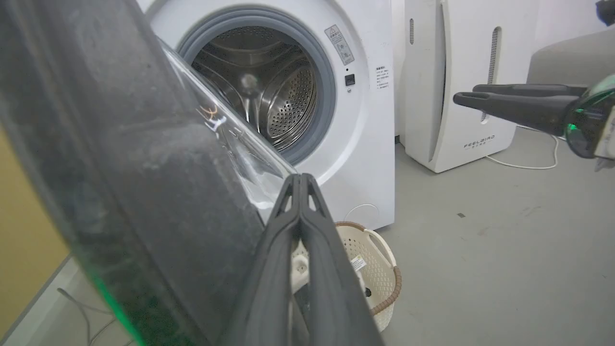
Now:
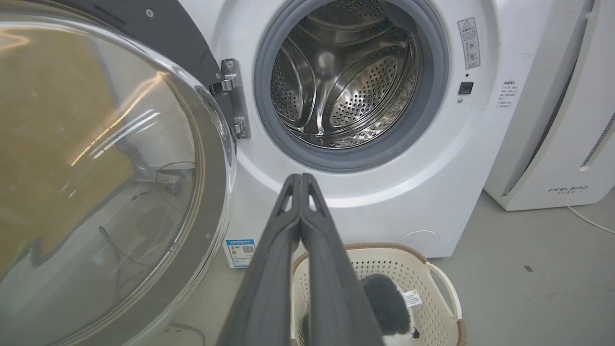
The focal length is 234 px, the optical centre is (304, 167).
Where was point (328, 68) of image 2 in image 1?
[252, 88]
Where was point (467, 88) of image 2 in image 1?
[351, 79]
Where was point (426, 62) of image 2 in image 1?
[313, 66]
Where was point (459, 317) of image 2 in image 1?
[394, 264]
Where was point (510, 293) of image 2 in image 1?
[448, 239]
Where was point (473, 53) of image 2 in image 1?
[345, 52]
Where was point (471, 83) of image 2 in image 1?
[352, 75]
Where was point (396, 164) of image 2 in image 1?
[317, 154]
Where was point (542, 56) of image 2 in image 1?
[421, 40]
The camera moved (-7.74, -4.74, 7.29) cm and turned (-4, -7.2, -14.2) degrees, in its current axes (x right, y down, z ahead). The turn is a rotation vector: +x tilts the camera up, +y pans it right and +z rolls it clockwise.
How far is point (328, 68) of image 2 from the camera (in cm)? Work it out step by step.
Match in image 1: (252, 88)
Lens distortion: small
With the camera's turn undone = (252, 88) rotated by (4, 7.2, 14.2) degrees = (304, 64)
Shift in x = 304 - 328 = -24 px
Pixels from centre = 304 - 304 = 0 px
Depth = (focal length · move right - pixels from centre · move ahead) / shift = (234 · (-7.74) - 0 · 7.29) / (-24) = (-1811.16 - 0) / (-24) = -1811.16 / (-24) = 75.5 cm
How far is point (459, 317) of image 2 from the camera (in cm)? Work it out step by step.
Match in image 1: (394, 264)
Lens distortion: too large to triangulate
Estimated depth ≈ 37.8 cm
